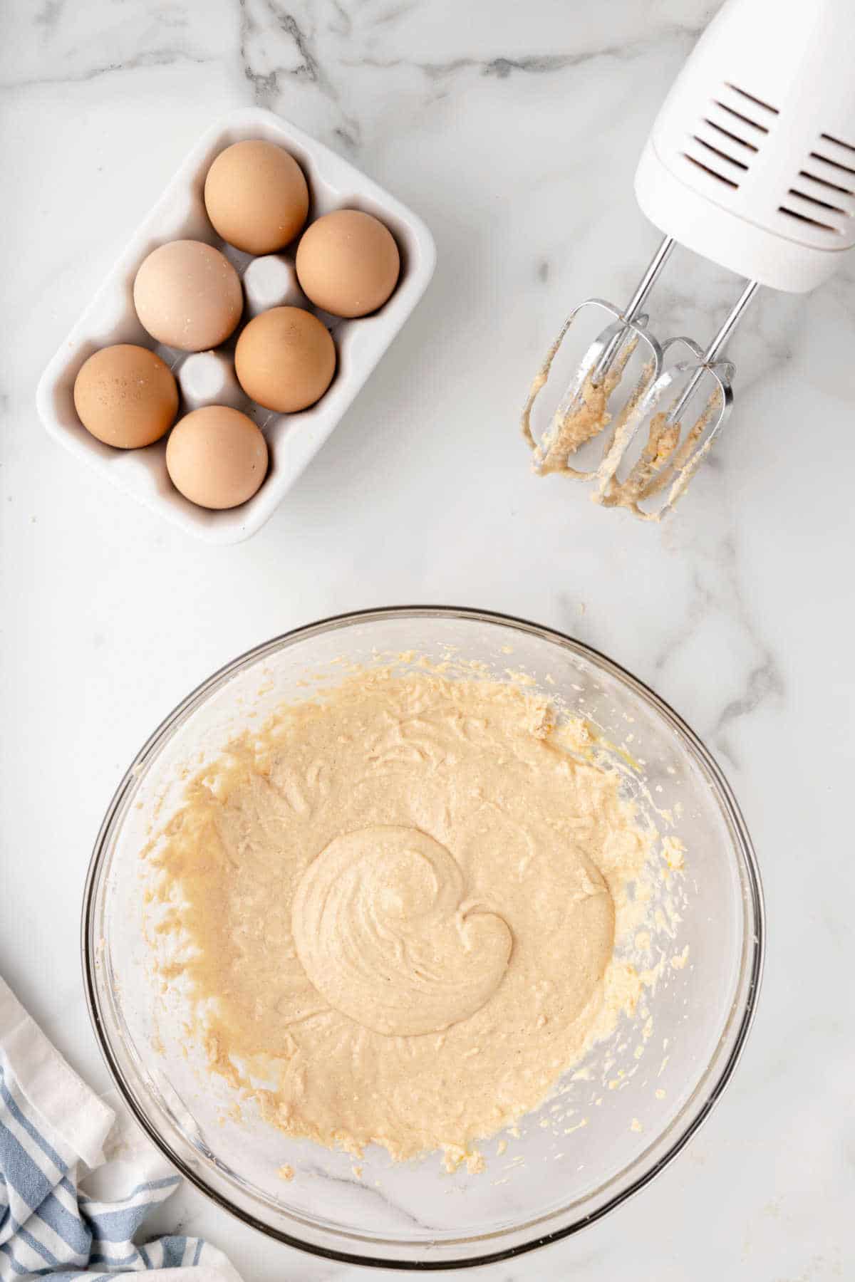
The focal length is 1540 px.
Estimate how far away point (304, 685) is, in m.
0.652
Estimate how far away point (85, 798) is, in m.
0.664
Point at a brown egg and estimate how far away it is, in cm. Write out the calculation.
Position in the image: (256, 196)
Edge pixels: (240, 142), (273, 251)
Apparent span = √((273 − 240)² + (251 − 142)²) = 114 px
True span ≈ 4.4 cm
Distance = focal length × true span ÷ apparent span = 1540 × 4.4 ÷ 114 = 59.4 cm
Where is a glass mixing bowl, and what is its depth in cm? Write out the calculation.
Position in the image: (548, 1140)
Edge pixels: (92, 1012), (759, 945)
Apparent span = √((759 − 92)² + (1012 − 945)²) = 670 px
True span ≈ 27.8 cm
Distance = focal length × true span ÷ apparent span = 1540 × 27.8 ÷ 670 = 63.9 cm
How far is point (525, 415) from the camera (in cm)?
62.9
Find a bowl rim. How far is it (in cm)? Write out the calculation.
Position in the image: (548, 636)
Edge pixels: (86, 903), (763, 939)
Apparent span = √((763 − 86)² + (939 − 903)²) = 678 px
True span ≈ 27.2 cm
Distance = focal length × true span ÷ apparent span = 1540 × 27.2 ÷ 678 = 61.8 cm
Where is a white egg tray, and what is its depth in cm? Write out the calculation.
Position in the image: (263, 293)
Edge pixels: (125, 488), (351, 166)
Apparent span = √((351 − 125)² + (488 − 166)²) = 393 px
True span ≈ 15.7 cm
Distance = focal length × true span ÷ apparent span = 1540 × 15.7 ÷ 393 = 61.5 cm
